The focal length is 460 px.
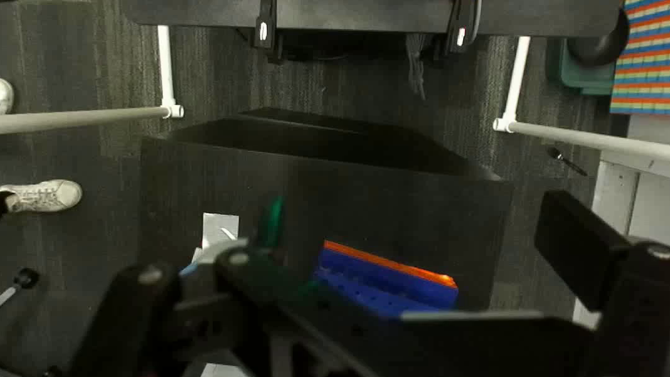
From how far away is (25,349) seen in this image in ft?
5.914

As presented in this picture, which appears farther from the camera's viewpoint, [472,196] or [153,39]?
[153,39]

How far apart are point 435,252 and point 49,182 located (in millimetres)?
1525

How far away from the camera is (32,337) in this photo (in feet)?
5.881

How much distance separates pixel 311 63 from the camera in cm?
154.3

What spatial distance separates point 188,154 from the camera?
67.6cm

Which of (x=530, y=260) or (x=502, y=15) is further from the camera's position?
(x=530, y=260)

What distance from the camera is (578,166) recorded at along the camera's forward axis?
1537 mm

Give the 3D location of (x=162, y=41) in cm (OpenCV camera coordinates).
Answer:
(-56.7, -48.6, 152.8)

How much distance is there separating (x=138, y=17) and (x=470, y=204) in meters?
0.500

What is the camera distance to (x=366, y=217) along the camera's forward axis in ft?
2.147

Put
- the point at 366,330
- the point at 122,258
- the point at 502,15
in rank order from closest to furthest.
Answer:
1. the point at 366,330
2. the point at 502,15
3. the point at 122,258

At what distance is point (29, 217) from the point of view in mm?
1717

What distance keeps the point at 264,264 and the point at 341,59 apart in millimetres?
1494

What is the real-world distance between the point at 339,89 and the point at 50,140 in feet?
3.459

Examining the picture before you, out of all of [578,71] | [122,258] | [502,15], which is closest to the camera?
[502,15]

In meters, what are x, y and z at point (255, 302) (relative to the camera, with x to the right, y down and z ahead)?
(-0.017, 0.024, 0.097)

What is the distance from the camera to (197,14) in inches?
22.81

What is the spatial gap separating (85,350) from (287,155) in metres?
0.580

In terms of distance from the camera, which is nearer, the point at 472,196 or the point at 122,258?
the point at 472,196

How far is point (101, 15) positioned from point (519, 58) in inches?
54.93

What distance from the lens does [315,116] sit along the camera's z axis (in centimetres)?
140.8

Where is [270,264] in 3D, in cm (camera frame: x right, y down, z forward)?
(-1.6, 1.8, 11.1)
